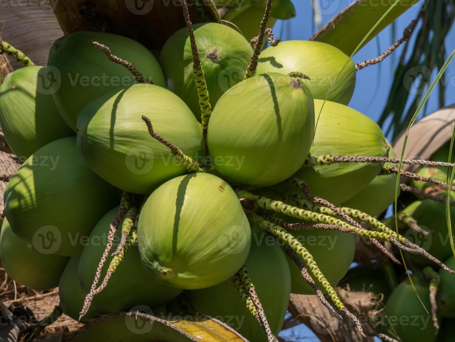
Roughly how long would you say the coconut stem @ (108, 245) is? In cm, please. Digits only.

23.2

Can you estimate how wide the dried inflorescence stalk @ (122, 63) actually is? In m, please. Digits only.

0.010

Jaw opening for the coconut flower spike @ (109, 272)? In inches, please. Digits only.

0.4

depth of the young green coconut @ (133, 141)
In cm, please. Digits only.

140.0

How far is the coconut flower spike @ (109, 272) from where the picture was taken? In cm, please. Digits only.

129.6

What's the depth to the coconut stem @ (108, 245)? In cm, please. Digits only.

132.1

